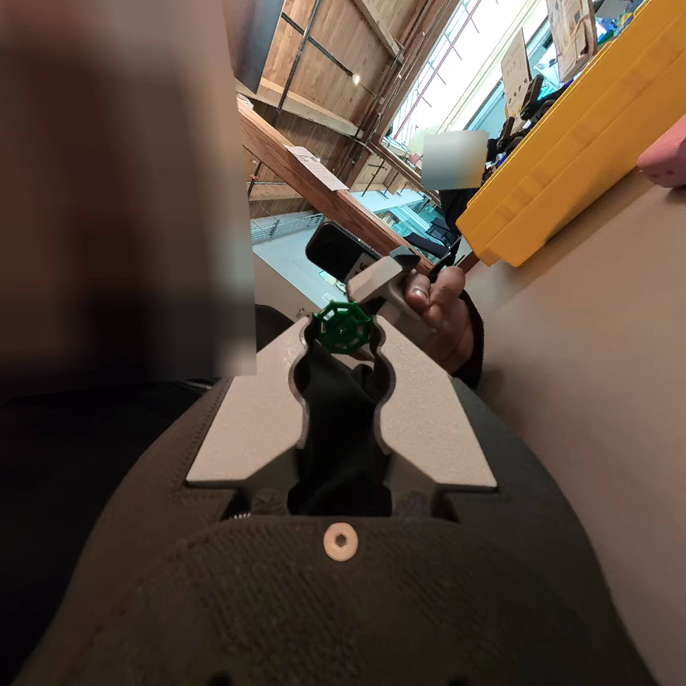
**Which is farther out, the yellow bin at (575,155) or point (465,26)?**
point (465,26)

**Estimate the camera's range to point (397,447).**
about 7.1 cm

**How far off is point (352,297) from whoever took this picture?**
about 15.5 cm

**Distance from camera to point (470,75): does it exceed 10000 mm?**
no

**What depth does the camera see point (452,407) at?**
about 8.2 cm

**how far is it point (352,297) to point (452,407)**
about 8.9 cm

